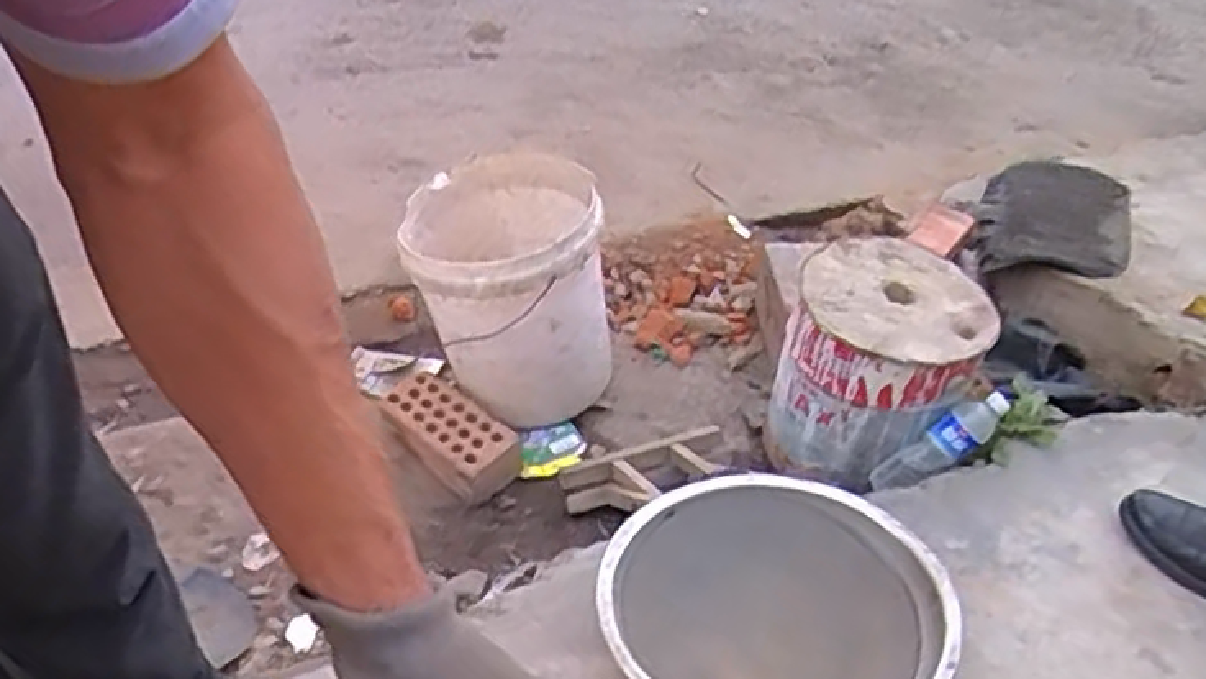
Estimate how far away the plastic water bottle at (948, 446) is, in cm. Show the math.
Edge pixels: (873, 490), (1006, 394)
Real size ≈ 23.6 cm
Size in the image = √((1006 − 873)² + (490 − 394)²) = 164 px
Focal length ≈ 1000 px
Distance = focal length × real size ÷ size in the image = 1000 × 23.6 ÷ 164 = 143.9 cm
